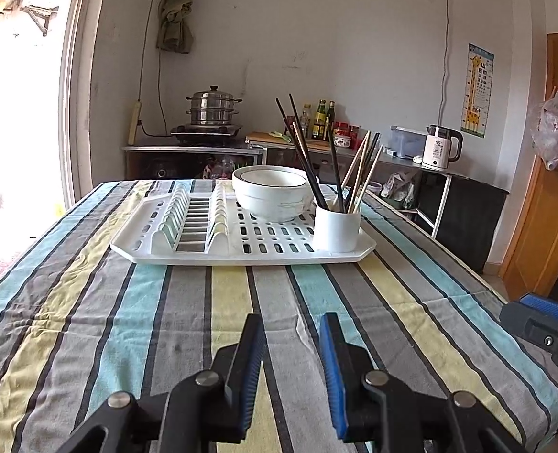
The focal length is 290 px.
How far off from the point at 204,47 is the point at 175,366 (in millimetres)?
1901

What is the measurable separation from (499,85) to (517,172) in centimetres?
67.4

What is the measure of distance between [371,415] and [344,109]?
6.156 ft

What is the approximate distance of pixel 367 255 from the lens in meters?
0.449

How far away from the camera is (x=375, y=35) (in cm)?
153.0

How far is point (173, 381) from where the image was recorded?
0.202 meters

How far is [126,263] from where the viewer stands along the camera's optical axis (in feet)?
1.170

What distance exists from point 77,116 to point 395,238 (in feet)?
4.339

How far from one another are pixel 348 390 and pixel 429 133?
64.74 inches

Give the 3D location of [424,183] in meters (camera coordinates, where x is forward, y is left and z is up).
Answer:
(1.769, -0.960, 0.296)

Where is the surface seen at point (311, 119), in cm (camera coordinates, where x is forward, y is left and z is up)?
(173.7, -19.9, 66.5)

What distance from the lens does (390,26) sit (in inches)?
58.85

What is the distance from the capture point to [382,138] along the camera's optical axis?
1762mm

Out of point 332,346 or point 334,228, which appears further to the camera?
point 334,228

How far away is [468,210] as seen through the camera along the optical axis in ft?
5.677

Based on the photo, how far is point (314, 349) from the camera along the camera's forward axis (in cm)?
25.5

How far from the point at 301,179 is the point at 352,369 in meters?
0.482

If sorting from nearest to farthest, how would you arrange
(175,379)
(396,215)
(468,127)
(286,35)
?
(175,379) < (396,215) < (286,35) < (468,127)

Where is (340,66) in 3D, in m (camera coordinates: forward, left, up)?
(1.623, -0.375, 1.013)

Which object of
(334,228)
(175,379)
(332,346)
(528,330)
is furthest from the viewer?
(334,228)

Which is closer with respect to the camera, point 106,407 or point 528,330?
point 106,407

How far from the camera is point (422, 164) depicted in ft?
4.796
